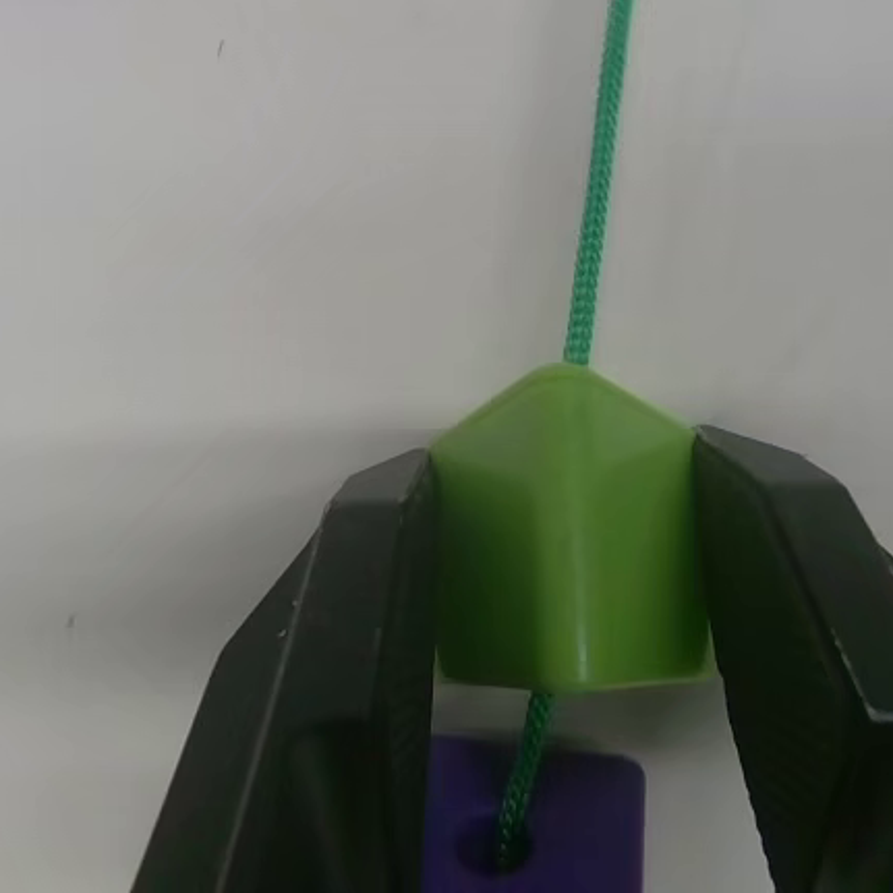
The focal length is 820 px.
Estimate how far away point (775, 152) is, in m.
0.106
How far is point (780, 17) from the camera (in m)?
0.108
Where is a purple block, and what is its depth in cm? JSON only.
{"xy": [543, 821], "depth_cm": 8.9}
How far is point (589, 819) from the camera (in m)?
0.090
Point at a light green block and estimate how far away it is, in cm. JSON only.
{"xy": [564, 531], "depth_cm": 8.2}
